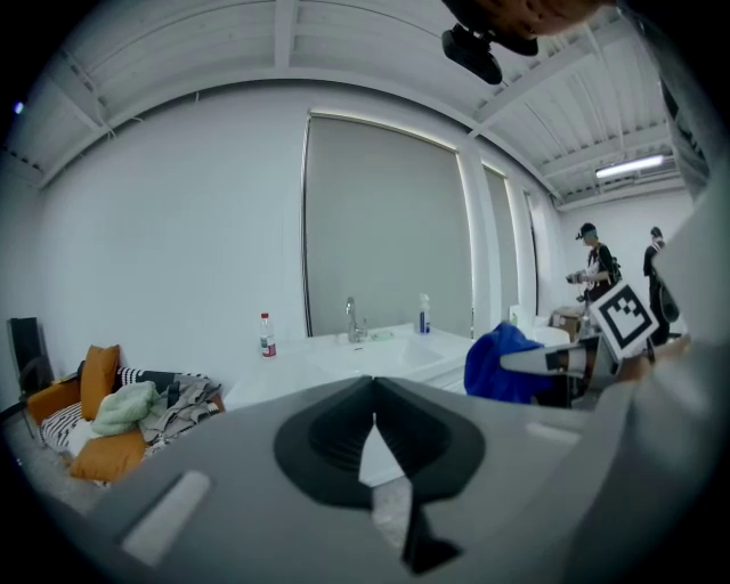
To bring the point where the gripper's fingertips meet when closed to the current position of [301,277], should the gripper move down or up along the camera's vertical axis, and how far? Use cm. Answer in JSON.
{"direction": "up", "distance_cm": 13.0}

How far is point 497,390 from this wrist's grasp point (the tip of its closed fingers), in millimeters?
203

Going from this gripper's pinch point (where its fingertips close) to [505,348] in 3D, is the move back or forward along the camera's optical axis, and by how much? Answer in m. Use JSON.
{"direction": "forward", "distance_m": 0.077}

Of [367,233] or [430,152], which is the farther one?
[430,152]

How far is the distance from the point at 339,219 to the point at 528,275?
2.692 metres

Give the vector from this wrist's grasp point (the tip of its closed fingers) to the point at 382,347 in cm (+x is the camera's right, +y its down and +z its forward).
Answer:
(6.5, 24.1, 76.6)

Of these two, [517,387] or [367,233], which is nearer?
[517,387]

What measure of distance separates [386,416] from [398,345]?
851 millimetres

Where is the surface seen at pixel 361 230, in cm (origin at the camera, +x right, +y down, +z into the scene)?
(-5.5, -42.5, 116.6)

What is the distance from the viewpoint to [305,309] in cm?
97.3

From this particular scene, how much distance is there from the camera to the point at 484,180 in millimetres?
1471

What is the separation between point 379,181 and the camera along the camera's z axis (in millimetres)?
1206

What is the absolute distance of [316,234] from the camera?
42.17 inches

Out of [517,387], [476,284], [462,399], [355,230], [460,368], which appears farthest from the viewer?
[476,284]

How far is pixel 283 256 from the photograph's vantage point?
2.866ft

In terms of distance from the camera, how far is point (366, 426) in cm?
9.3

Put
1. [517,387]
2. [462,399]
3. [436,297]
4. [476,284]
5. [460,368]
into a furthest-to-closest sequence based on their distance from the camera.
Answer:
[476,284] > [436,297] > [460,368] > [517,387] > [462,399]

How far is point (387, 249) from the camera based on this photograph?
123.4 cm

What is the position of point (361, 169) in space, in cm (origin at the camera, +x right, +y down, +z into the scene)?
(-6.0, -93.8, 115.6)

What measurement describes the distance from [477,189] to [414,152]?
0.734 m

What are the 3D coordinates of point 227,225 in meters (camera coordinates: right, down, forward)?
(-0.784, -0.368, 0.762)

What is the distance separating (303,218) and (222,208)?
1.631ft

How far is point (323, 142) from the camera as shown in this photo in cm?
105.4

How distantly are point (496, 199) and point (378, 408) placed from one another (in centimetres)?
267.9

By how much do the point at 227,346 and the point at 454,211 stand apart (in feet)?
6.753

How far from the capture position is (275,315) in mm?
857

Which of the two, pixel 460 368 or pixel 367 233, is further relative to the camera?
pixel 367 233
